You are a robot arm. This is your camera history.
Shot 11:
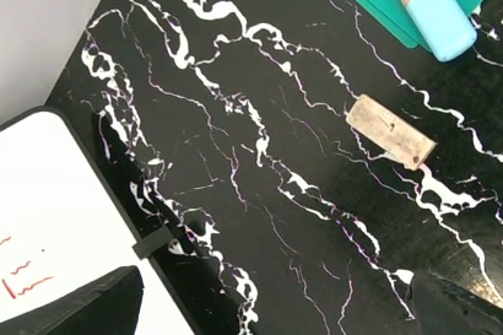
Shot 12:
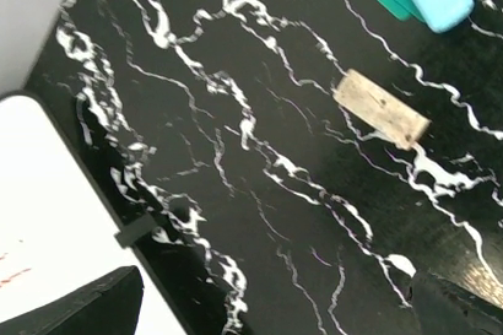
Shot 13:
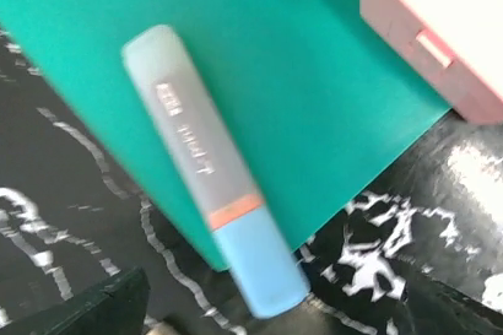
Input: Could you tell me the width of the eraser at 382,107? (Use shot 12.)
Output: 2 centimeters, roughly.
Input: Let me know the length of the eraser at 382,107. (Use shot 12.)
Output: It's about 6 centimeters long.
